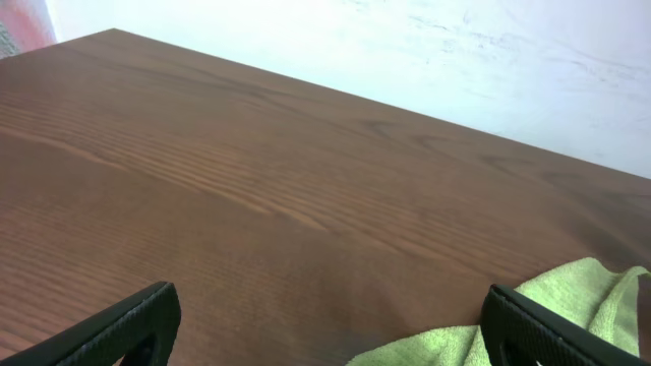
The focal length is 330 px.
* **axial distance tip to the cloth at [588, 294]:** 17.6 centimeters.
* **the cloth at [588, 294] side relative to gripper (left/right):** Right.
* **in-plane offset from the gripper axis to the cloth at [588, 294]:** 26.2 centimeters right, then 17.2 centimeters down.
